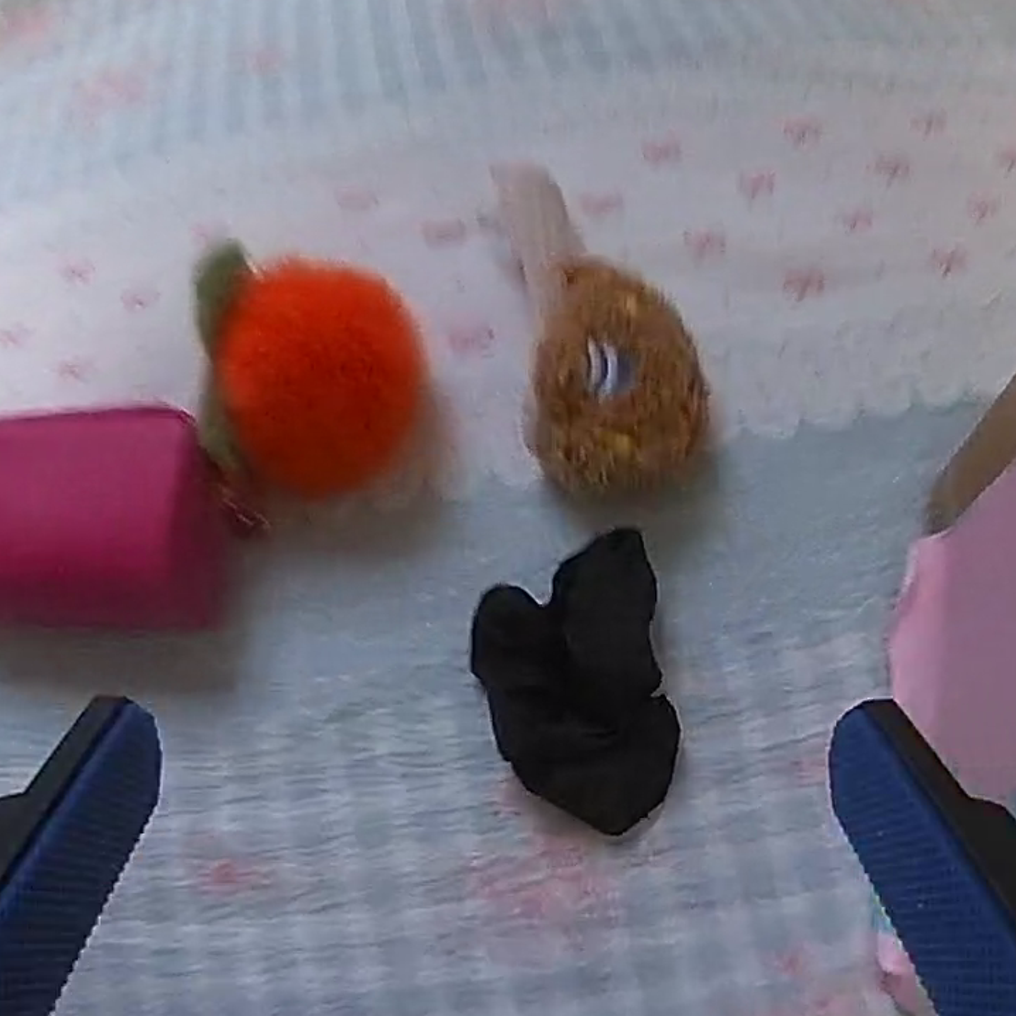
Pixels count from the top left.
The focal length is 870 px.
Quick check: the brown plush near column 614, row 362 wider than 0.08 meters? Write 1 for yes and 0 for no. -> 0
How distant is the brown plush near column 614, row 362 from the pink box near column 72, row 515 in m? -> 0.165
